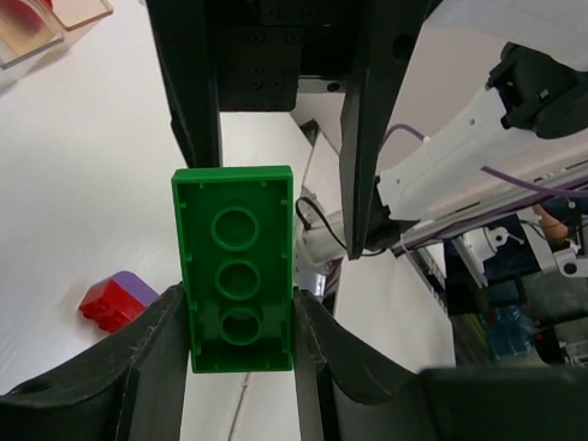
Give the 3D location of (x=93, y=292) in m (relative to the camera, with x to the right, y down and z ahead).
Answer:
(-0.160, 0.057, 0.363)

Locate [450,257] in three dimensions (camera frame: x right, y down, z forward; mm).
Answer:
(530, 128, 1636)

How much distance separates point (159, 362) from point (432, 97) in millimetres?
852

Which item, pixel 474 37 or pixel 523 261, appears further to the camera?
pixel 523 261

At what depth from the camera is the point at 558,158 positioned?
0.861m

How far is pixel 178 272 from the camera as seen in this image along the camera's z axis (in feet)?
1.532

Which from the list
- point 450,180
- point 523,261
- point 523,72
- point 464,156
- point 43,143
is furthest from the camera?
point 523,261

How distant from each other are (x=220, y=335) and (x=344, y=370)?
0.234 ft

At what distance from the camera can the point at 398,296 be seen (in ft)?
3.133

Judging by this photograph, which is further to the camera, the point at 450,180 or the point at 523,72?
the point at 450,180

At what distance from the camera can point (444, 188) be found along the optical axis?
0.562 meters

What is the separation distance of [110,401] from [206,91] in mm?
128

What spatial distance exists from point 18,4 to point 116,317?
0.282 metres

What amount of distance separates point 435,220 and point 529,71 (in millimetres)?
560

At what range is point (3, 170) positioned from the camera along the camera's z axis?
351 millimetres

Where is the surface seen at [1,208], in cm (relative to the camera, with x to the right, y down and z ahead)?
(-21.9, -0.9, 33.8)

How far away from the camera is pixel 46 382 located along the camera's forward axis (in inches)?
2.88

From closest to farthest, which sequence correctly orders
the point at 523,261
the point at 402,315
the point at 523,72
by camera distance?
the point at 523,72, the point at 402,315, the point at 523,261

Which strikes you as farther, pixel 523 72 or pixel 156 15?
pixel 523 72

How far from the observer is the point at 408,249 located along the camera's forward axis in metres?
1.025

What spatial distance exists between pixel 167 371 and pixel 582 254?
3.313 feet

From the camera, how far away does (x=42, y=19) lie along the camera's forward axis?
0.373m

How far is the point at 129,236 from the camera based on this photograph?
1.417 ft
